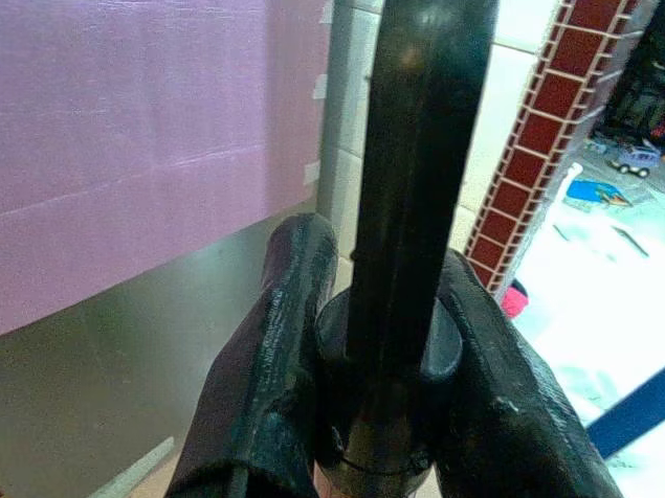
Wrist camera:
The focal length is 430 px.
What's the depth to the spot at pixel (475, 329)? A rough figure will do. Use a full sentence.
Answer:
The distance from the camera to the spot at pixel (475, 329) is 65 millimetres.
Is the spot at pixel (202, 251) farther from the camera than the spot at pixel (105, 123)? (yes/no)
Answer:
yes
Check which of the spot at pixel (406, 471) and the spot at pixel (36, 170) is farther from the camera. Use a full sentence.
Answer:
Of the spot at pixel (406, 471) and the spot at pixel (36, 170), the more remote from the camera is the spot at pixel (36, 170).
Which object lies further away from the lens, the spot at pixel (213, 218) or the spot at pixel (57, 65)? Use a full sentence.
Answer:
Of the spot at pixel (213, 218) and the spot at pixel (57, 65), the one with the larger depth is the spot at pixel (213, 218).
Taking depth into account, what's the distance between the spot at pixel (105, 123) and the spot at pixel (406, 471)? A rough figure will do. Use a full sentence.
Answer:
The segment joining the spot at pixel (105, 123) and the spot at pixel (406, 471) has a length of 418 millimetres.
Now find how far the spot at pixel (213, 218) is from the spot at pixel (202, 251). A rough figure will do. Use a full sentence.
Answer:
The vector from the spot at pixel (202, 251) to the spot at pixel (213, 218) has a length of 49 millimetres.
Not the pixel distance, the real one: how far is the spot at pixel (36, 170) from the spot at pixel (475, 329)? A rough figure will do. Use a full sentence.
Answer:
The estimated distance from the spot at pixel (475, 329) to the spot at pixel (36, 170) is 418 millimetres.
